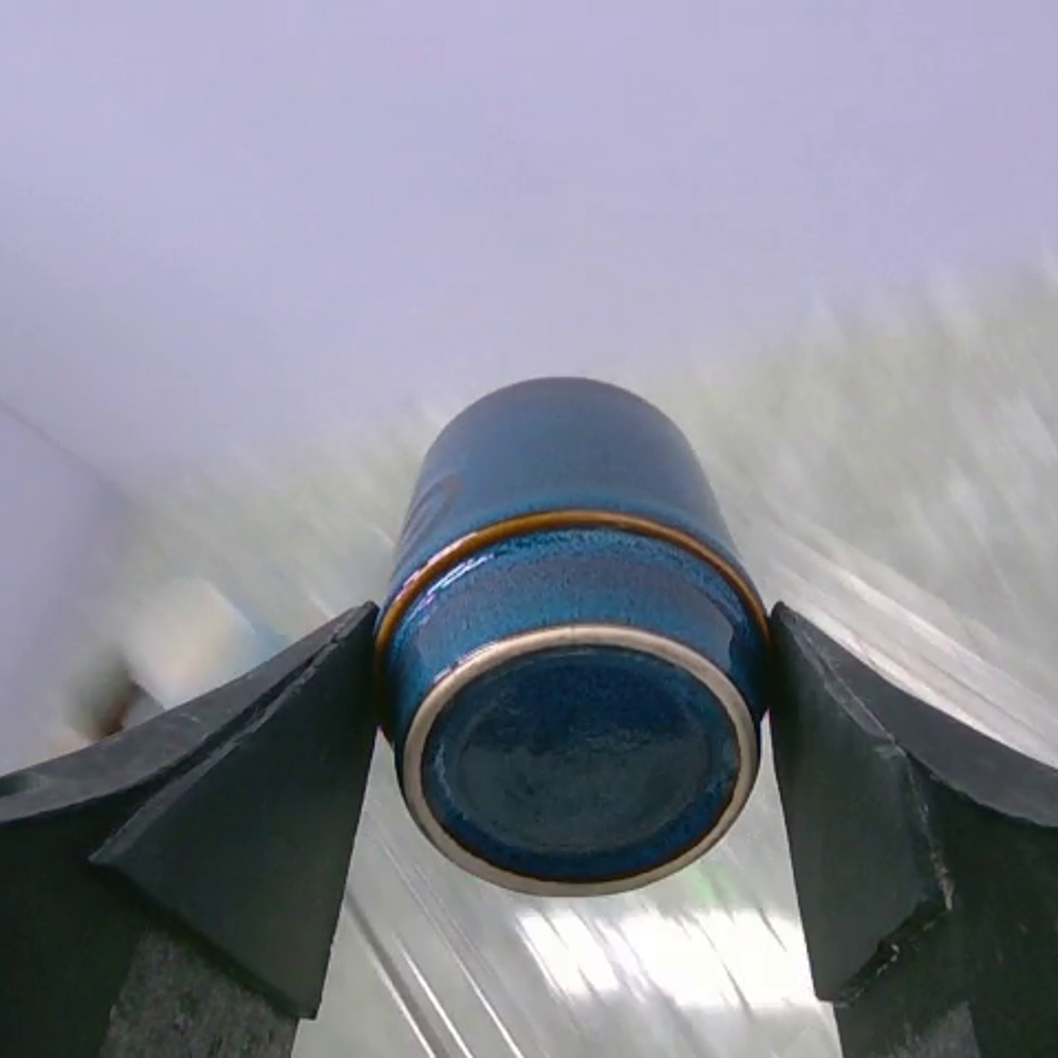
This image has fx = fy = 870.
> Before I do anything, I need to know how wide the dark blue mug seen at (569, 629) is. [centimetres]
5.9cm
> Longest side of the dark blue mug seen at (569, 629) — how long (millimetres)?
93mm
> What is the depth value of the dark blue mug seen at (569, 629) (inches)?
4.5in
